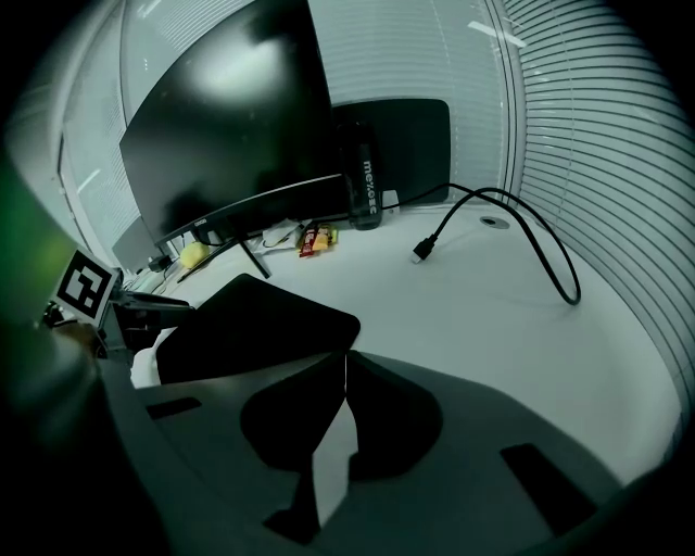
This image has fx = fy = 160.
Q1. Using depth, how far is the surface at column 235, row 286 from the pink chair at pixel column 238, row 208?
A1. no pink chair visible

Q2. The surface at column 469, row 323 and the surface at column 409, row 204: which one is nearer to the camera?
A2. the surface at column 469, row 323

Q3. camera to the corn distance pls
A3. corn not found

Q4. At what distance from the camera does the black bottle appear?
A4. 0.265 metres

